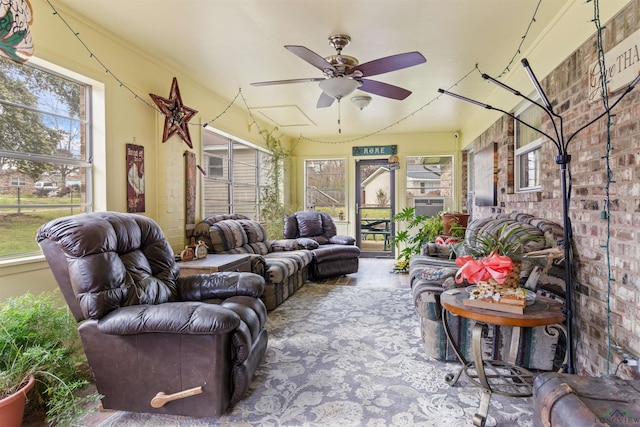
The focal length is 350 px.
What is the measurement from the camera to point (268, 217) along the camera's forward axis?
598 centimetres

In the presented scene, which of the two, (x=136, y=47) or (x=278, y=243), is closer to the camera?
(x=136, y=47)

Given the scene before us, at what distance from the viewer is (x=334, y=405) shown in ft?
6.22

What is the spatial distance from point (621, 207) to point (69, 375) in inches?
118

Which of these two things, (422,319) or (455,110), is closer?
(422,319)

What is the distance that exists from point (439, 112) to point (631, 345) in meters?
4.26

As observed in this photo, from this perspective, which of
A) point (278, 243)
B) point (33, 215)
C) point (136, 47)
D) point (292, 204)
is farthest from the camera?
point (292, 204)

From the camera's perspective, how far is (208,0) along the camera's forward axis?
236 cm

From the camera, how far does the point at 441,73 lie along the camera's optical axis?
367 cm

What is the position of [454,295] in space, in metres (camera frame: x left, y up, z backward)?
(-0.80, -0.49, -2.04)

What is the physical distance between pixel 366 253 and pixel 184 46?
17.2 feet

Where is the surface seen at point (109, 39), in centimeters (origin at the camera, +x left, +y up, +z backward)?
(171, 142, -281)

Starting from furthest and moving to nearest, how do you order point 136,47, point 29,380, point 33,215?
point 136,47
point 33,215
point 29,380

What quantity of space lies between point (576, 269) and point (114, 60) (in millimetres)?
3760

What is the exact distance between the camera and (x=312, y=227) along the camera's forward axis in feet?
18.5

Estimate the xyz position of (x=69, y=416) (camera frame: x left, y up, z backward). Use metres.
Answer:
(1.18, -0.96, -1.62)

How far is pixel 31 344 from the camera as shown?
5.77ft

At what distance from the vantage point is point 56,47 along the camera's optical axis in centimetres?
239

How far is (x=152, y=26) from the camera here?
2699 millimetres

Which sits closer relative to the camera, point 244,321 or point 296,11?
point 244,321

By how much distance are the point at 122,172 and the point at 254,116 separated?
285 centimetres

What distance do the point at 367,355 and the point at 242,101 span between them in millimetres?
3660

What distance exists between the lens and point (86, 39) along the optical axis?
103 inches
